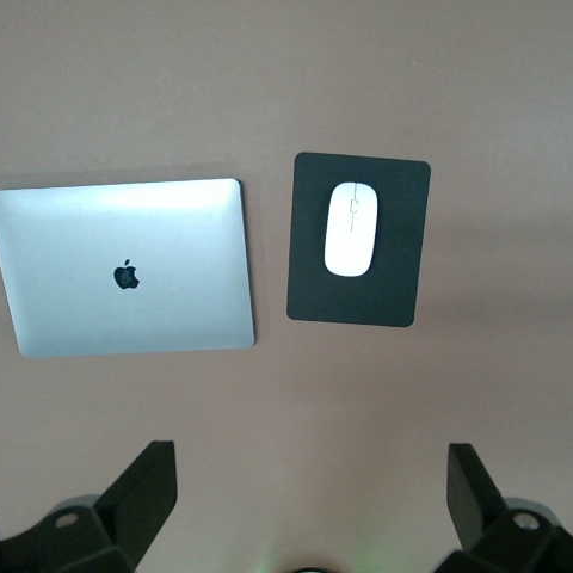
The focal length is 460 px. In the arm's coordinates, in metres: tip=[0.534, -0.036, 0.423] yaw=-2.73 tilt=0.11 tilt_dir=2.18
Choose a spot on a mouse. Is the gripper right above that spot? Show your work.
Mouse: at (353, 205)
Where the gripper would land: (324, 273)
Offset right in the picture ≈ 0.036 m
Offset up in the picture ≈ 0.083 m
Picture right, in the arm's axes = (cos(yaw), sin(yaw)) = (cos(-2.73), sin(-2.73)) = (-0.916, -0.400)
Picture up, in the arm's axes = (-sin(yaw), cos(yaw)) = (0.400, -0.916)
Move = offset right × picture right + offset up × picture up = 0.036 × (-0.916, -0.400) + 0.083 × (0.400, -0.916) = (0.000, -0.090) m
Target = tip + move = (0.534, -0.036) + (0.000, -0.090) = (0.534, -0.126) m
Length of the move = √(0.000² + (-0.090)²) = 0.090 m
Lined up (within 0.02 m)? 0.090 ≥ 0.02, so no
